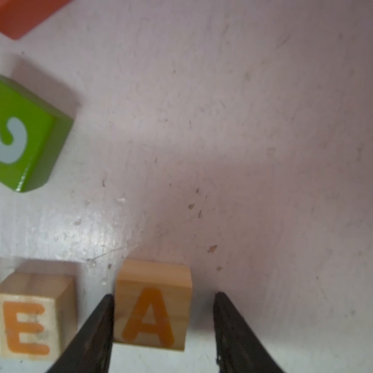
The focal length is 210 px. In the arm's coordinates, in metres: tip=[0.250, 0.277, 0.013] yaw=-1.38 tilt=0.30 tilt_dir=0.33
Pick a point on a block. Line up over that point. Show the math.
Block: at (152, 318)
Going straight down, the gripper lands at: (169, 305)
Error right in the picture ~ -0.006 m
Error up in the picture ~ 0.004 m
Picture right, in the arm's axes = (cos(yaw), sin(yaw)) = (cos(-1.38), sin(-1.38)) = (0.190, -0.982)
Picture up, in the arm's axes = (-sin(yaw), cos(yaw)) = (0.982, 0.190)
Move = error right * picture right + error up * picture up = -0.006 * (0.190, -0.982) + 0.004 * (0.982, 0.190) = (0.003, 0.007) m
Goal = tip + move = (0.250, 0.277) + (0.003, 0.007) = (0.253, 0.284) m
Distance to move = sqrt(0.003**2 + 0.007**2) = 0.008 m
Lined up to begin with (within 0.02 m)? 0.008 < 0.02, so yes
